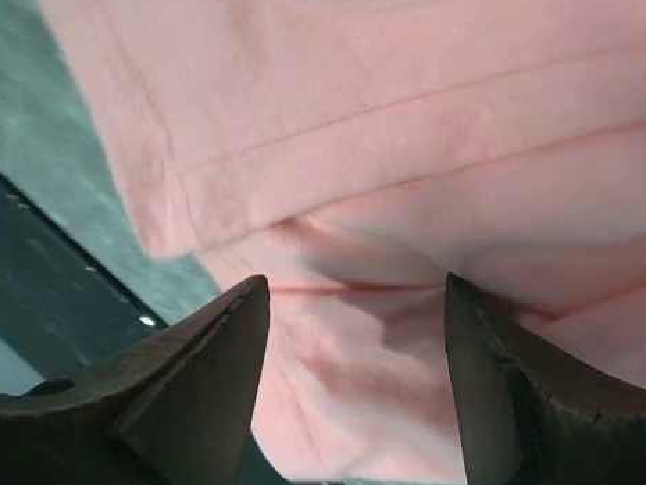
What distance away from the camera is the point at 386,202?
0.152 meters

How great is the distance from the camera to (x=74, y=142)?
0.687 feet

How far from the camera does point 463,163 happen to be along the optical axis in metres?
0.136

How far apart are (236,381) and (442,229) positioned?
0.216 ft

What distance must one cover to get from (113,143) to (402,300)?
116 millimetres

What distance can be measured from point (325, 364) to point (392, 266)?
0.171 feet

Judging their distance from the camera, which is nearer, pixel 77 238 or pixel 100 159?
pixel 100 159

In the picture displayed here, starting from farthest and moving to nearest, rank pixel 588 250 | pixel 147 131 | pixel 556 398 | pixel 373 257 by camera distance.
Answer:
pixel 147 131 → pixel 373 257 → pixel 588 250 → pixel 556 398

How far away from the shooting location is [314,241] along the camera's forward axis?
0.567 feet

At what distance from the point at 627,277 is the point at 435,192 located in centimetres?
5.3

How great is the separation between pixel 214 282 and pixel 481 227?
107 millimetres

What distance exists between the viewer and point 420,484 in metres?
0.205

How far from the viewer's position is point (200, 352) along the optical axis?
97 mm

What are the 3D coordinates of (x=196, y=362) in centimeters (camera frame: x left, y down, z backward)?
(2.1, 2.0, -9.5)

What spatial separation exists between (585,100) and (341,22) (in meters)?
0.065

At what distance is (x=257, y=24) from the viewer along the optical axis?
6.14 inches

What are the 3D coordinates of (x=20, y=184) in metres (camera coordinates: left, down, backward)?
(0.129, -0.025, -0.244)

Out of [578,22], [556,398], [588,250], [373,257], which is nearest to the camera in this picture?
[556,398]

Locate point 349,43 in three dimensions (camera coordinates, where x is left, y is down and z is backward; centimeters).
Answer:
(-0.7, -5.2, -14.2)

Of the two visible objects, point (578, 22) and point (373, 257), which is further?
point (373, 257)

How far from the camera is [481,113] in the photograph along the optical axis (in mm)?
128

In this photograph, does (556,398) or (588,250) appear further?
(588,250)

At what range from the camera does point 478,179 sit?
0.443 ft
